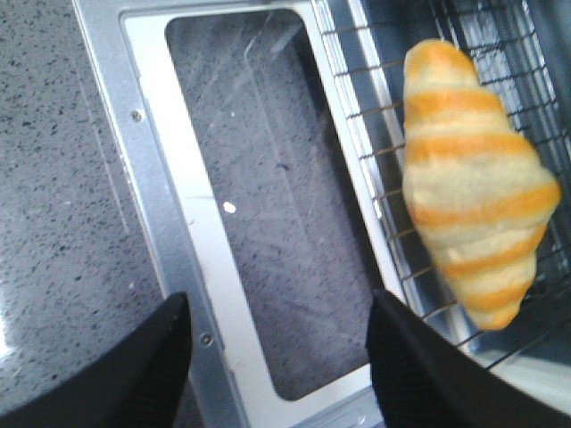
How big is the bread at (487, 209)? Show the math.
Actual size ≈ 12.6 cm
Edge pixels: (405, 84), (533, 280)
Size in the image = √((533 − 405)² + (280 − 84)²) = 234 px
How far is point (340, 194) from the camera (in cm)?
31.2
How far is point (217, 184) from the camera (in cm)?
26.9
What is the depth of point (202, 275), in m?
0.234
